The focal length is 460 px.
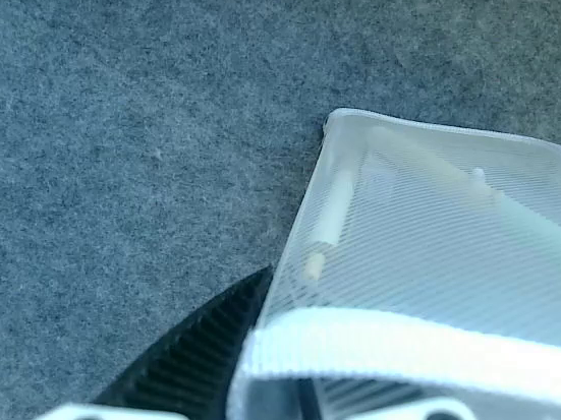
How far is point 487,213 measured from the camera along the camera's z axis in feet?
0.772

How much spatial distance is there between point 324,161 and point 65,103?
14.5cm

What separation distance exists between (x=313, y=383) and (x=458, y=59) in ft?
0.757

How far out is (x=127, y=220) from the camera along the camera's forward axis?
10.09 inches

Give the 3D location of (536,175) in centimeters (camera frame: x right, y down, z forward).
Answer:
(13.9, -1.9, 24.8)

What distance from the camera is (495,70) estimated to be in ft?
0.869

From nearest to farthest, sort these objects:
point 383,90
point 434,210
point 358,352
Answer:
1. point 358,352
2. point 434,210
3. point 383,90

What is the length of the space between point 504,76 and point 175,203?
0.202 meters

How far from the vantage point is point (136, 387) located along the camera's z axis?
0.088 metres

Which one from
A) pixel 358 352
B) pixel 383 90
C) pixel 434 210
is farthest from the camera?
pixel 383 90

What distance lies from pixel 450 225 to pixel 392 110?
7.6 cm

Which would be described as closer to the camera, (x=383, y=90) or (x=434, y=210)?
(x=434, y=210)

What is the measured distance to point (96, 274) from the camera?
0.836 feet

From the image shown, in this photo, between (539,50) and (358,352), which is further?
(539,50)

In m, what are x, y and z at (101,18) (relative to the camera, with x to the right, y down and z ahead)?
(-0.099, -0.105, 0.257)

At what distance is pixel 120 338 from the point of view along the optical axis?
25.5cm

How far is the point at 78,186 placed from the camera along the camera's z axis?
0.255m

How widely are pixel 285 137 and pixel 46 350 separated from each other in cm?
17.5

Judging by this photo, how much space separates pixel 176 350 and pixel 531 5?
0.916ft

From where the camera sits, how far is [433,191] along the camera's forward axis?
0.238 meters

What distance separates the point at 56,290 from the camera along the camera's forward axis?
25.3 cm

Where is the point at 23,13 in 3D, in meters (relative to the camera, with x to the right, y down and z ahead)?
(-0.140, -0.107, 0.256)
